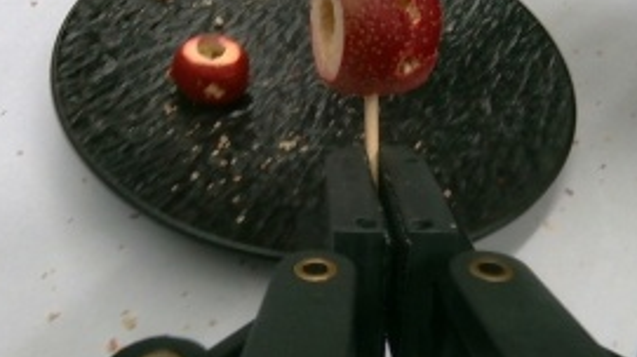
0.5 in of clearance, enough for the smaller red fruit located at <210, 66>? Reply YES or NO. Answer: NO
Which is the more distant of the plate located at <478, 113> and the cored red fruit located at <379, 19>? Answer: the plate
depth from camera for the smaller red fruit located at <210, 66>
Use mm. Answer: 187 mm
